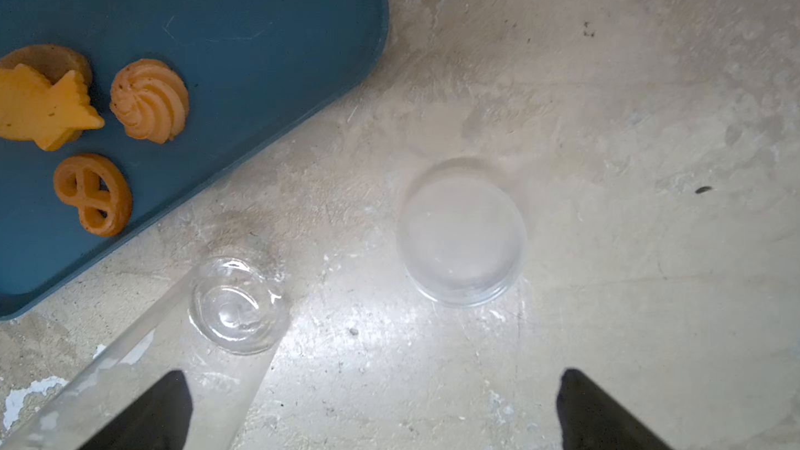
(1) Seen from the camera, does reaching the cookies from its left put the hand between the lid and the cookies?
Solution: No
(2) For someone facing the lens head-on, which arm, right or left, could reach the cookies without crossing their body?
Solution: Right
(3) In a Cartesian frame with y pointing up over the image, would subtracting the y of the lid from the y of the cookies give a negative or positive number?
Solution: Positive
